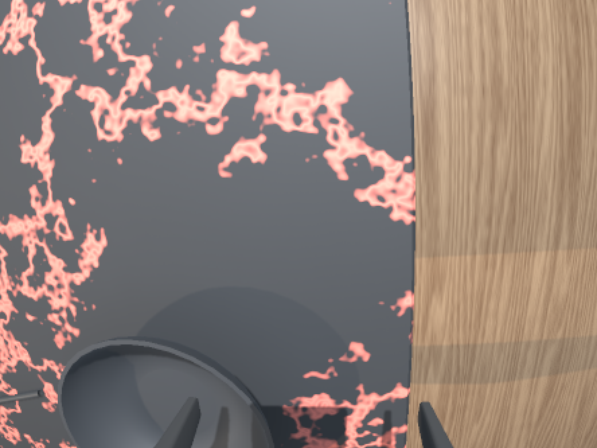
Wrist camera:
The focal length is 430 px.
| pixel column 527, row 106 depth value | 96 cm. |
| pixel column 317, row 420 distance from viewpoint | 26 cm. |
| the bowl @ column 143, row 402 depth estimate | 27 cm. |
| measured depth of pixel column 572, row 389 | 116 cm. |
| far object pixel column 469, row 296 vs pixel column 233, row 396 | Pixel column 469, row 296. |
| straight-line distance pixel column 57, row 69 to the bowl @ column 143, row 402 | 22 cm. |
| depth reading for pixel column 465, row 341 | 114 cm. |
